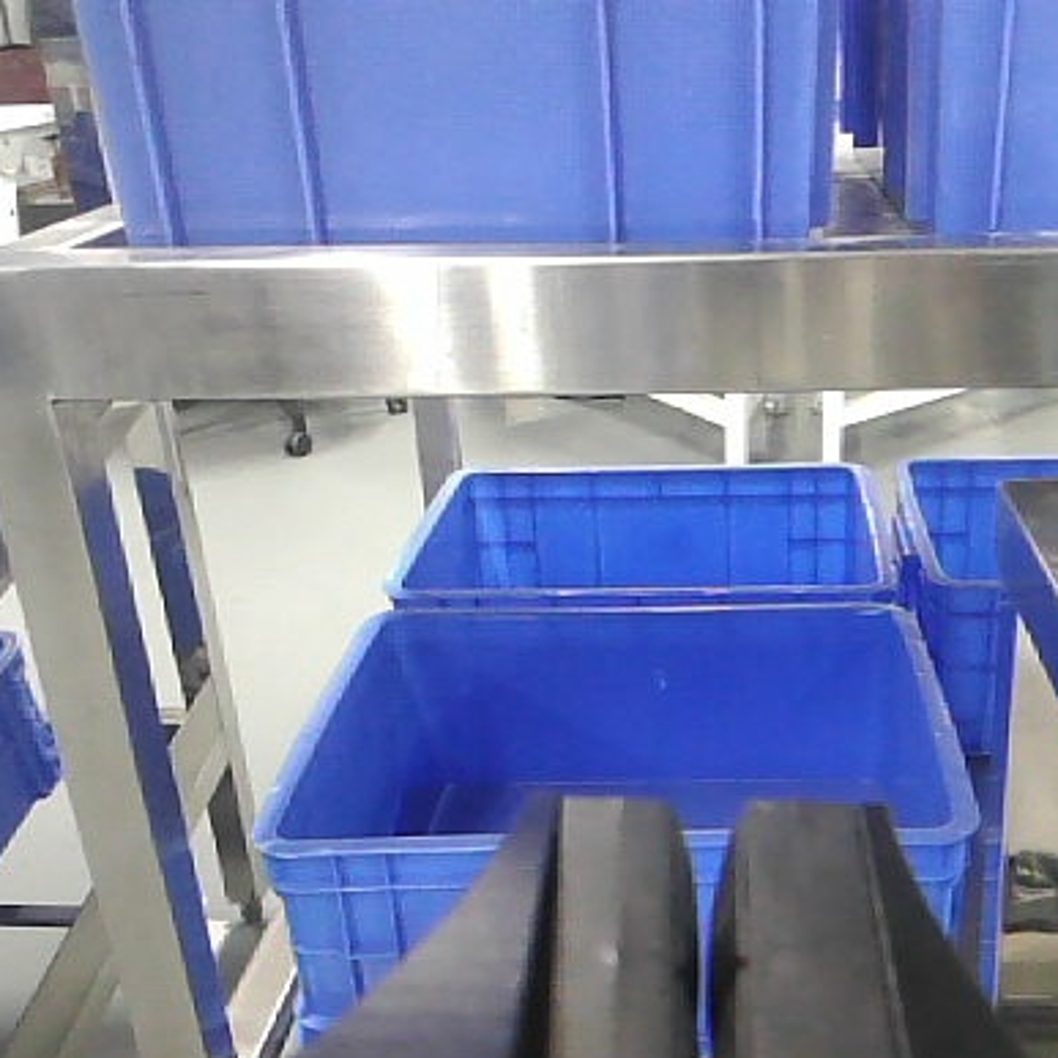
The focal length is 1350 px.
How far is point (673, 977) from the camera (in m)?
0.094
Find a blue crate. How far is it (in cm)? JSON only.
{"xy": [706, 709], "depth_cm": 106.6}
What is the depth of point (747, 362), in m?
0.571
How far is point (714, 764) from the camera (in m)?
1.088
